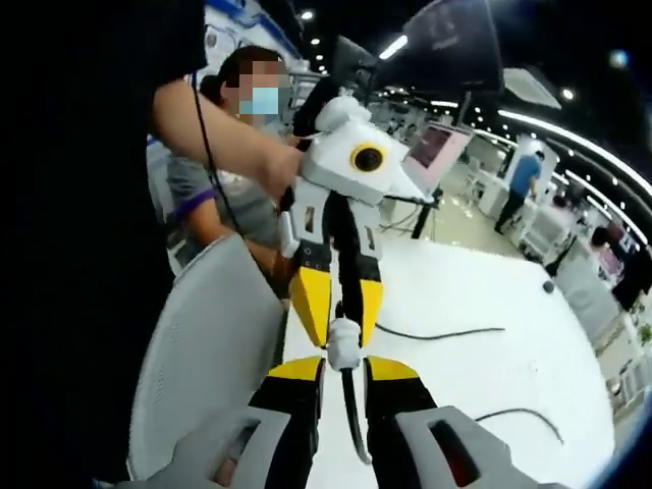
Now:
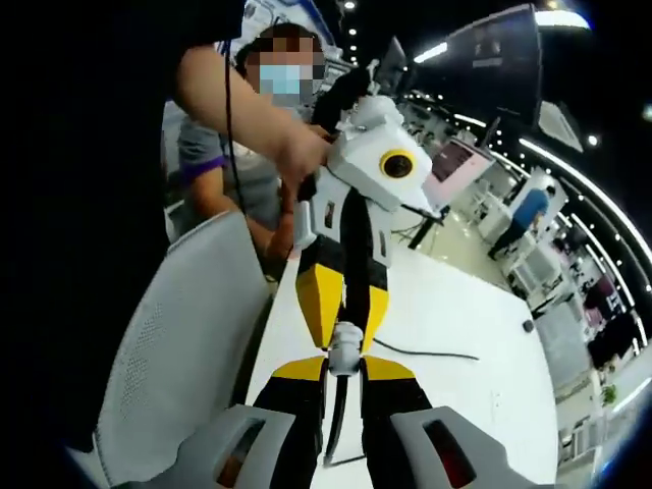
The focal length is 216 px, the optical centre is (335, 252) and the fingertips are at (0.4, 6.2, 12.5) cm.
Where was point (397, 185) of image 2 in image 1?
[373, 178]
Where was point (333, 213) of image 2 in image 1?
[314, 217]
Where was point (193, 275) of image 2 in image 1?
[202, 302]
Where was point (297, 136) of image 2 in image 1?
[273, 151]
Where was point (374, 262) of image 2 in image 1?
[363, 256]
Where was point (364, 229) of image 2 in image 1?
[348, 228]
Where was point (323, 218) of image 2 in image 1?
[303, 224]
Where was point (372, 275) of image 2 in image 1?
[363, 269]
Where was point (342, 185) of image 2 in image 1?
[321, 190]
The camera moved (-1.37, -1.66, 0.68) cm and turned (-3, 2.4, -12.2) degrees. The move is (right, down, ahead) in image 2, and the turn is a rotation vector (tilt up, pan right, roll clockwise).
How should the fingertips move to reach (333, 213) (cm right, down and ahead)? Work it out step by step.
In image 1: (314, 217)
Lens distortion: small
With the camera's turn undone = (314, 217) rotated by (3, -2.4, 12.2) degrees = (314, 201)
Disparity in x = 314 - 333 = -19 px
Pixels from centre = 314 - 335 = -21 px
Depth = (focal length * move right - pixels from centre * move ahead) / disparity = (216 * (-1.37) - (-21) * 0.68) / (-19) = (-295.92 - (-14.28)) / (-19) = -281.64 / (-19) = 14.8 cm
Right of the camera = (x - centre x) * depth / focal length = (333 - 335) * 14.8 / 216 = -0.1 cm
Down from the camera = (y - centre y) * depth / focal length = (213 - 252) * 14.8 / 216 = -2.7 cm
Offset = (right, down, depth) - fingertips = (-0.1, -2.7, 14.8) - (0.4, 6.2, 12.5) = (-0.5, -8.9, 2.3) cm
Would the fingertips close on that exact spot? no
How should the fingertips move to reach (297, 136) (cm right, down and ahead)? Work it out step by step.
In image 1: (273, 151)
Lens distortion: significant, but it mostly cancels in the depth
With the camera's turn undone = (273, 151) rotated by (3, -2.4, 12.2) degrees = (286, 123)
Disparity in y = 123 - 136 = -13 px
Pixels from centre = 123 - 252 = -129 px
Depth = (focal length * move down - pixels from centre * move ahead) / disparity = (216 * (-1.66) - (-129) * 0.68) / (-13) = (-358.56 - (-87.72)) / (-13) = -270.84 / (-13) = 20.8 cm
Right of the camera ~ -4.1 cm
Down from the camera ~ -12.7 cm
Offset = (right, down, depth) - fingertips = (-4.1, -12.7, 20.8) - (0.4, 6.2, 12.5) = (-4.5, -18.9, 8.3) cm
Would the fingertips close on that exact spot? no
